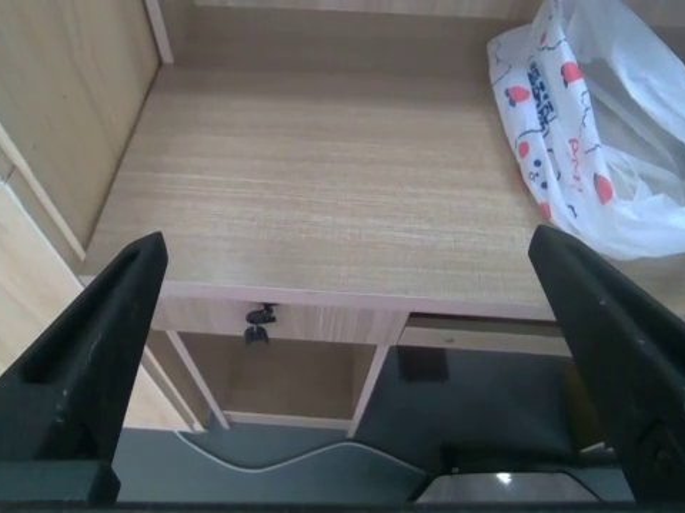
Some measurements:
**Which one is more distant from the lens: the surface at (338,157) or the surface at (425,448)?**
the surface at (425,448)

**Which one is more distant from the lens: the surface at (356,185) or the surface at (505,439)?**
the surface at (505,439)

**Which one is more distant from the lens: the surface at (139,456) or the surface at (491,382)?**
the surface at (491,382)

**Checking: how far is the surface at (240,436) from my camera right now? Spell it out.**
ninety-five centimetres

